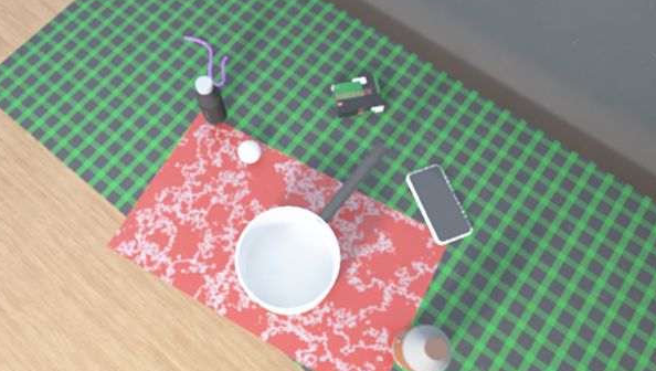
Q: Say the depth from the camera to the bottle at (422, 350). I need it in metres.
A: 0.701 m
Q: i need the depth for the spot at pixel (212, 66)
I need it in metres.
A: 1.011 m
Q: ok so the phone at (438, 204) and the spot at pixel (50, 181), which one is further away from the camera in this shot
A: The spot at pixel (50, 181)
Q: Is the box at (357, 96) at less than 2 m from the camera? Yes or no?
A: Yes
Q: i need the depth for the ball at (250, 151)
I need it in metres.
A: 0.904 m
